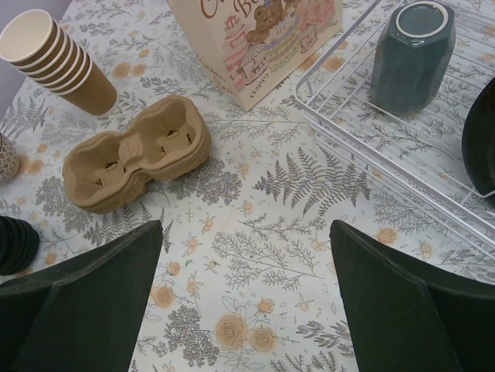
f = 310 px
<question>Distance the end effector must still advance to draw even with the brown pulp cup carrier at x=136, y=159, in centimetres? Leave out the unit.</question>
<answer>21.7</answer>
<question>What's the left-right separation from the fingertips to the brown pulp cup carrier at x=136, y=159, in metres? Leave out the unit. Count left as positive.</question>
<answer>0.153</answer>
